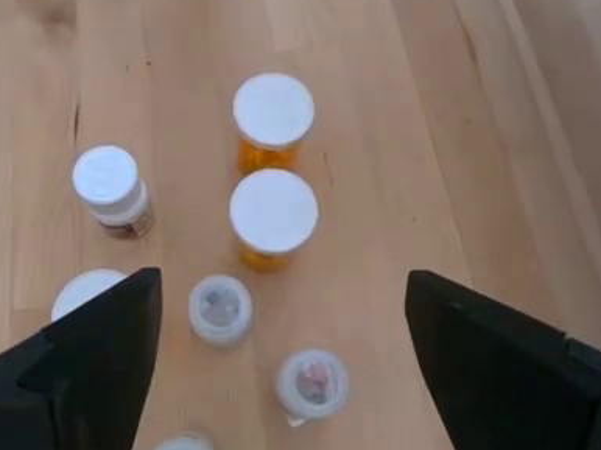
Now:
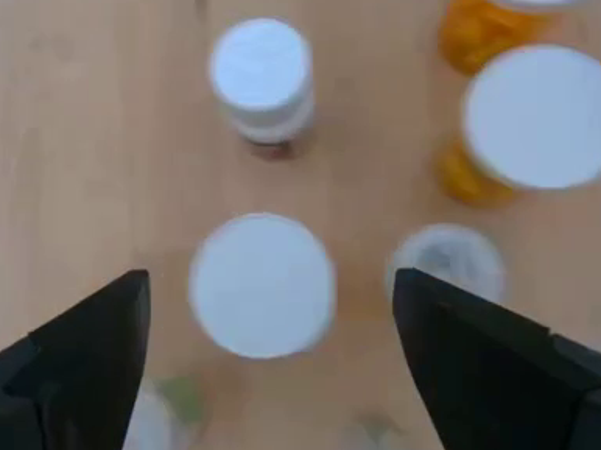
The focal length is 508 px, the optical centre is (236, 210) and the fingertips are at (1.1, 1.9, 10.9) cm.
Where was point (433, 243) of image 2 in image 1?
[211, 288]
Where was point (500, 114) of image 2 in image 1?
[248, 205]
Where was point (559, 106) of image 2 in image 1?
[281, 203]
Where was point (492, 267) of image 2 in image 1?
[246, 304]
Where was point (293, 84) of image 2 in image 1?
[128, 187]
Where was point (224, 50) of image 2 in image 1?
[82, 164]
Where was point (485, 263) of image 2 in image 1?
[242, 302]
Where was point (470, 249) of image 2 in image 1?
[233, 292]
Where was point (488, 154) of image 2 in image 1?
[240, 231]
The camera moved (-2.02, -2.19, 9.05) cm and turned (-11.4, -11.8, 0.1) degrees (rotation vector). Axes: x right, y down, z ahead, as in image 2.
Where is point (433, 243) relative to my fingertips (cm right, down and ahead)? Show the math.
Same point in image 1: (211, 288)
Lens distortion: small
Corrected for the turn = (211, 288) rotated by (11.4, 11.8, -0.1) degrees = (316, 186)
Shift in x = 316 - 433 = -117 px
Pixels from centre = 316 - 236 = 80 px
Depth = (focal length * move right - pixels from centre * move ahead) / shift = (508 * (-2.02) - 80 * 9.05) / (-117) = (-1026.16 - 724) / (-117) = -1750.16 / (-117) = 15.0 cm
Right of the camera = (x - centre x) * depth / focal length = (433 - 236) * 15.0 / 508 = 5.8 cm
Down from the camera = (y - centre y) * depth / focal length = (243 - 210) * 15.0 / 508 = 1.0 cm
Offset = (right, down, depth) - fingertips = (5.8, 1.0, 15.0) - (1.1, 1.9, 10.9) = (4.7, -0.9, 4.1) cm
Would closing now pinch that exact spot? no
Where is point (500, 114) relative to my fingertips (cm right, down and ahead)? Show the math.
Same point in image 1: (248, 205)
Lens distortion: small
Corrected for the turn = (248, 205) rotated by (11.4, 11.8, -0.1) degrees = (356, 100)
Shift in x = 356 - 500 = -144 px
Pixels from centre = 356 - 236 = 120 px
Depth = (focal length * move right - pixels from centre * move ahead) / shift = (508 * (-2.02) - 120 * 9.05) / (-144) = (-1026.16 - 1086) / (-144) = -2112.16 / (-144) = 14.7 cm
Right of the camera = (x - centre x) * depth / focal length = (500 - 236) * 14.7 / 508 = 7.6 cm
Down from the camera = (y - centre y) * depth / focal length = (114 - 210) * 14.7 / 508 = -2.8 cm
Offset = (right, down, depth) - fingertips = (7.6, -2.8, 14.7) - (1.1, 1.9, 10.9) = (6.5, -4.7, 3.8) cm
Would closing now pinch that exact spot? no
